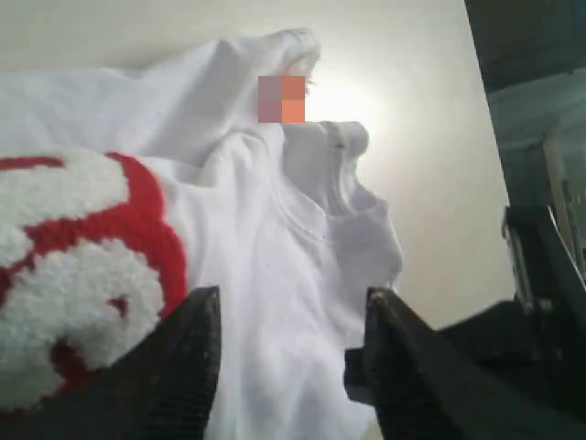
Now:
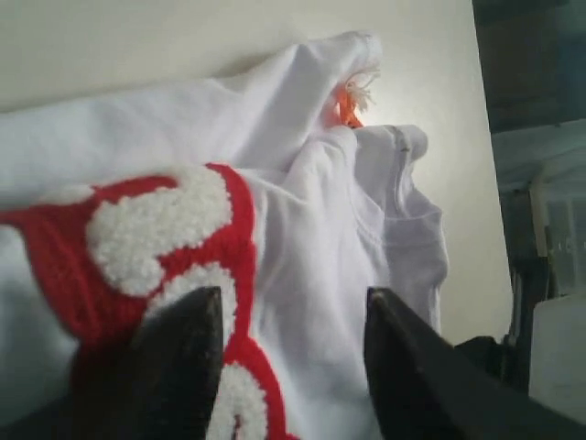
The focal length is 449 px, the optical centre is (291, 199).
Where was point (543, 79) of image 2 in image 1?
[555, 27]
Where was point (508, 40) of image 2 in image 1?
out of view
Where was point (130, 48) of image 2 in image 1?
[25, 37]
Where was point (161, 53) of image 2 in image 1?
[61, 39]
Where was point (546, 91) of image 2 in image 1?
[559, 39]
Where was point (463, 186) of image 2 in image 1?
[450, 145]
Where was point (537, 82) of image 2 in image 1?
[550, 31]
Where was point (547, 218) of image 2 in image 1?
[563, 171]
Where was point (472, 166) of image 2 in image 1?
[461, 123]
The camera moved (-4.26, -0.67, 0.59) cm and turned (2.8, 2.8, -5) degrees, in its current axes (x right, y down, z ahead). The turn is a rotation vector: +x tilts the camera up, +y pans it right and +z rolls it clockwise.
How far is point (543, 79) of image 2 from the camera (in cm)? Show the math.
Match in image 1: (555, 27)
Lens distortion: small
Corrected for the turn = (555, 27) rotated by (-2.8, -2.8, 5) degrees = (535, 78)
Disparity in x = 535 - 543 = -8 px, too small to triangulate
Estimated depth ≈ 243.1 cm
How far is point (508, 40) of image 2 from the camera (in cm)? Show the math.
Match in image 1: out of view, so can't triangulate
Estimated depth ≈ 237.2 cm
